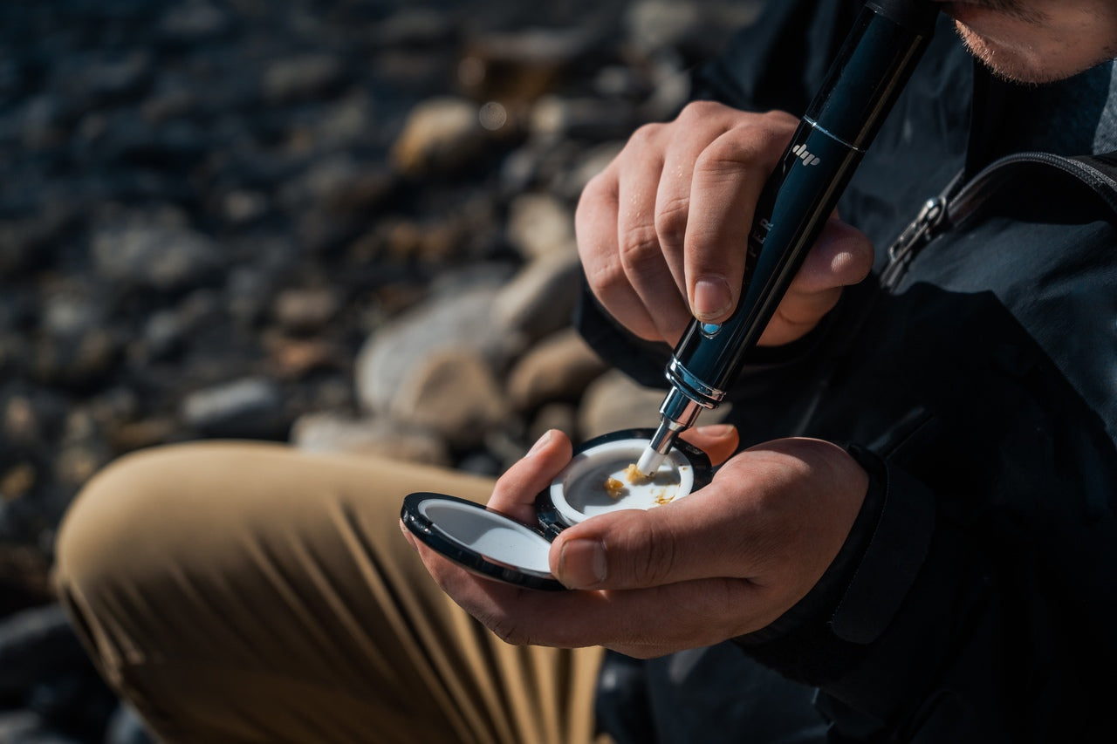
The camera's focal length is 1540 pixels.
[request] What distance is the gray stone located at column 430, row 339 from the camera at, in cm?
[reply] 146.3 cm
[request] What distance is the dark rock located at column 154, row 254 from the camera at, in cm?
[reply] 173.7 cm
[request] What distance is the khaki pant from the camera at, in cm?
[reply] 74.9 cm
